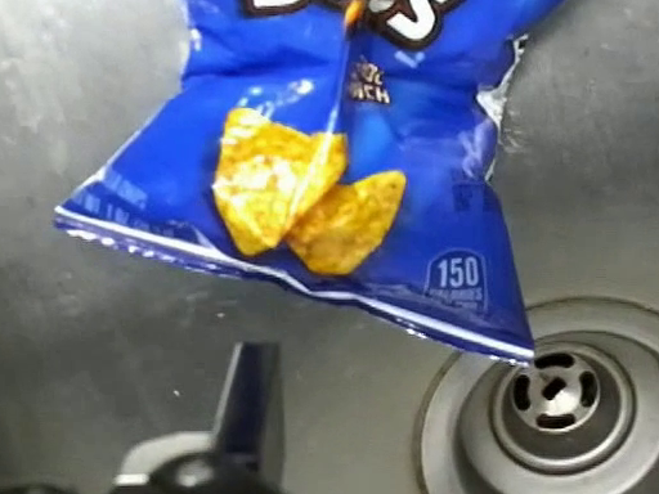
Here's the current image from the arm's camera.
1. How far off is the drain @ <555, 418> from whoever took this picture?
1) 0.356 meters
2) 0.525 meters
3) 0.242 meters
1
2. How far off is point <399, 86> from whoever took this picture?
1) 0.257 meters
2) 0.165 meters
1
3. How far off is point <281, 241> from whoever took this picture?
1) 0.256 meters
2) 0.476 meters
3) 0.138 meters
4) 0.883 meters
1
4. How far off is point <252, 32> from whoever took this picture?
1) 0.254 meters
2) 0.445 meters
1
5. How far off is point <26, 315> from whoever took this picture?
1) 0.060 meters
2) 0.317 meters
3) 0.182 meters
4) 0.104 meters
2
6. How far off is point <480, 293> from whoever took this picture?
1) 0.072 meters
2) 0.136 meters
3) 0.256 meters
3
